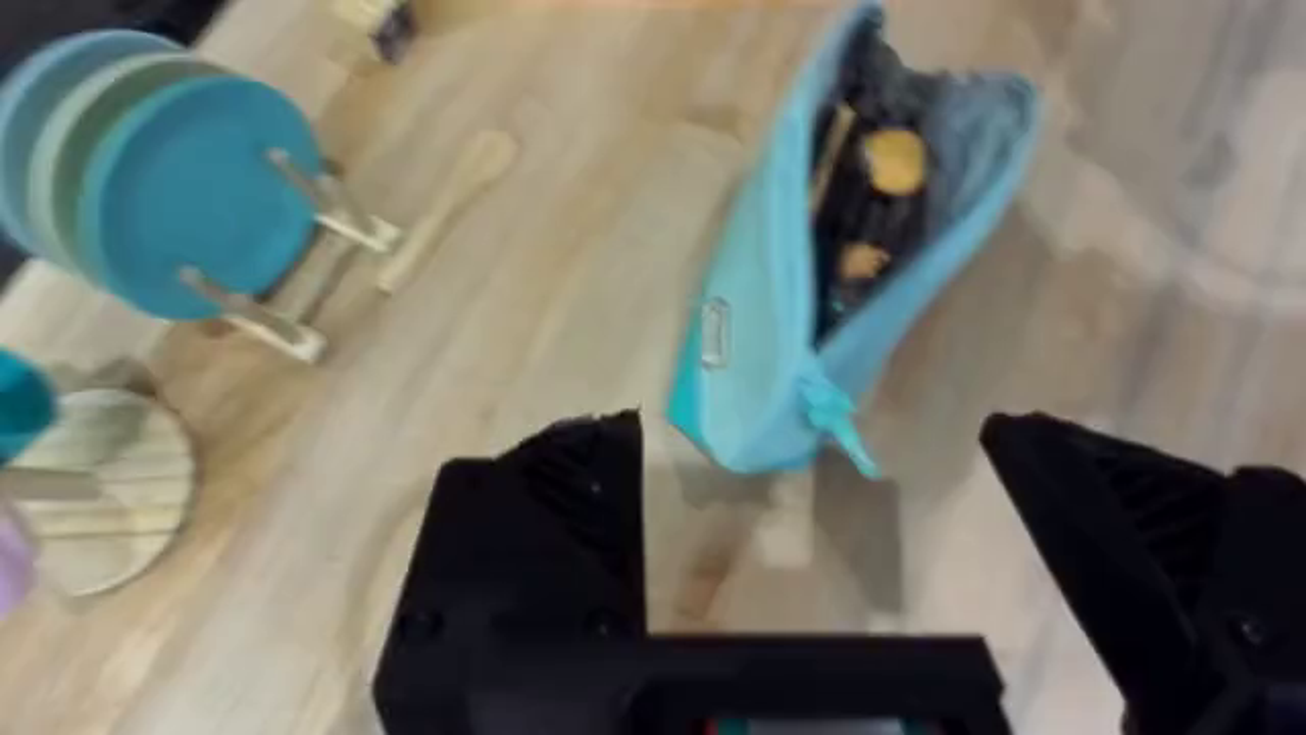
Estimate the teal plate at (188, 203)'s real width, not how big it looks in the image. Use meters. -> About 0.108 metres
